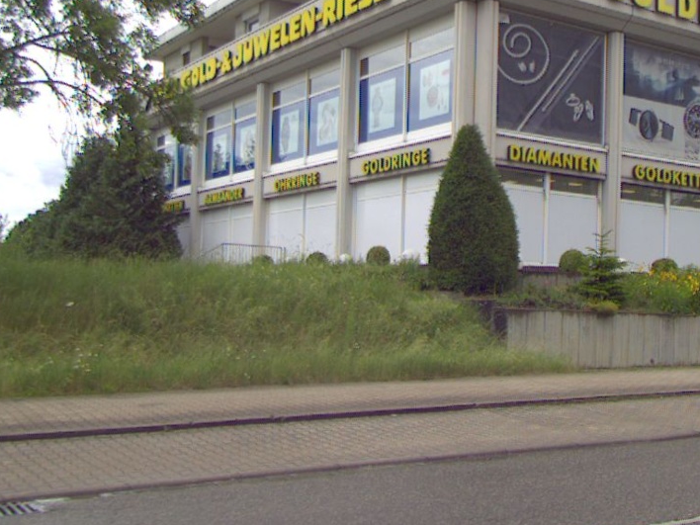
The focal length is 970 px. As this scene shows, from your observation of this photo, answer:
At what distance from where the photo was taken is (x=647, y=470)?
335 inches

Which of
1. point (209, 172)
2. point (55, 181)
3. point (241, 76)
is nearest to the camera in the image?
point (241, 76)

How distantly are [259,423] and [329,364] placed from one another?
178 inches

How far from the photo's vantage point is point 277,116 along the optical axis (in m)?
37.0

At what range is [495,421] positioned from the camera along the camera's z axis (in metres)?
11.6

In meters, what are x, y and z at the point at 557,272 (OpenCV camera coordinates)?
(4.89, 0.22, 22.91)

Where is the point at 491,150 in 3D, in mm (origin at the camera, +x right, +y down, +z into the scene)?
(3902, -2930, 26668)

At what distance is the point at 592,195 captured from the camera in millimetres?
29067

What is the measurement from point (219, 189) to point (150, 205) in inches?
132

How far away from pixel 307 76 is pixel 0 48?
20658 mm

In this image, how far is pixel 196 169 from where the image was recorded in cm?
4256

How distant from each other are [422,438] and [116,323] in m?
7.77

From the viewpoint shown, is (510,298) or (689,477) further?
(510,298)

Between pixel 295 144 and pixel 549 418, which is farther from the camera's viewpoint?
pixel 295 144

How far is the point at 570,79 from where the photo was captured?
28583mm

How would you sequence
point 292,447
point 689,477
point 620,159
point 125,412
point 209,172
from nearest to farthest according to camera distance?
point 689,477 < point 292,447 < point 125,412 < point 620,159 < point 209,172

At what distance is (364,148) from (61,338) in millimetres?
16387

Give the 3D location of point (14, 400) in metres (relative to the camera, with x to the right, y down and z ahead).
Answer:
(-4.03, 1.60, 11.75)

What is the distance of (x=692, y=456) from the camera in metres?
9.38

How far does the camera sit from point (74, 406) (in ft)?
37.2

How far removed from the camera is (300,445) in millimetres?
9832

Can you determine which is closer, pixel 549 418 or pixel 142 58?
pixel 549 418

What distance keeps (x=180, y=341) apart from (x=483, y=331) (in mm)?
6440
